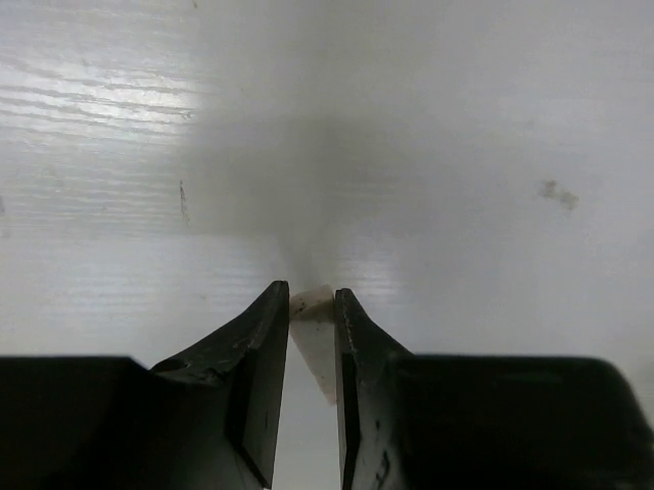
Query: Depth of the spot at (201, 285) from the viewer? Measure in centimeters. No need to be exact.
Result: 18 centimeters.
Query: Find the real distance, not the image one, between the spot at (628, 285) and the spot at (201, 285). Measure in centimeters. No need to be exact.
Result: Best guess: 24 centimeters.
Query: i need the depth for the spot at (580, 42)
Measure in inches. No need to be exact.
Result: Looks like 7 inches.
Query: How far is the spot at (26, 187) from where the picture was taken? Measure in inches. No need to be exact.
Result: It's about 6 inches away.
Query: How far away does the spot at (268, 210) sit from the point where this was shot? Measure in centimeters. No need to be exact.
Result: Around 17 centimeters.
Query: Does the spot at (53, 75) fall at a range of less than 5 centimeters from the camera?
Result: Nope.
